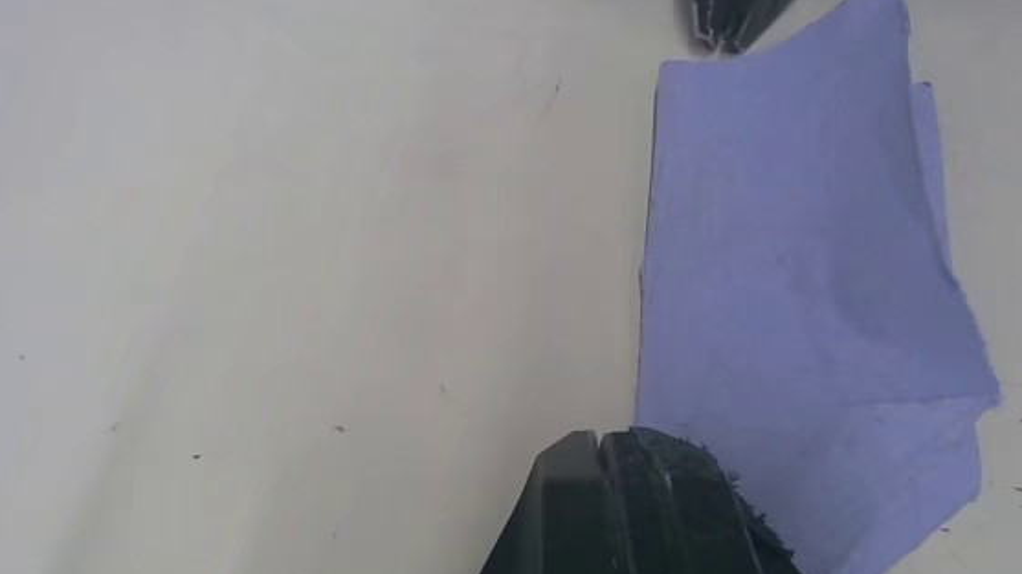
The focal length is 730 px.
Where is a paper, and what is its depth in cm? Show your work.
Pixel: (815, 347)
Edge pixels: (643, 339), (949, 270)
Span in the image = sqrt((949 - 643)^2 + (339 - 270)^2) = 314 px
Actual span ≈ 4.5 cm
Distance = focal length * actual span / span in the image = 730 * 4.5 / 314 = 10.5 cm
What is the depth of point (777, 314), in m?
0.106
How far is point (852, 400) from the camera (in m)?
0.095
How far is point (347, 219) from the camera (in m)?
0.127
